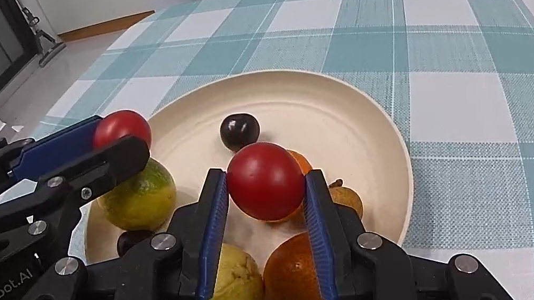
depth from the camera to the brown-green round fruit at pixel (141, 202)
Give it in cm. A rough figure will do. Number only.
16
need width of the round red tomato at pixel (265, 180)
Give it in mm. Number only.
27
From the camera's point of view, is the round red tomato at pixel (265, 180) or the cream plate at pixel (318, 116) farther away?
cream plate
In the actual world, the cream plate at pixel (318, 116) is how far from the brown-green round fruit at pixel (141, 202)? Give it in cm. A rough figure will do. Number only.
13
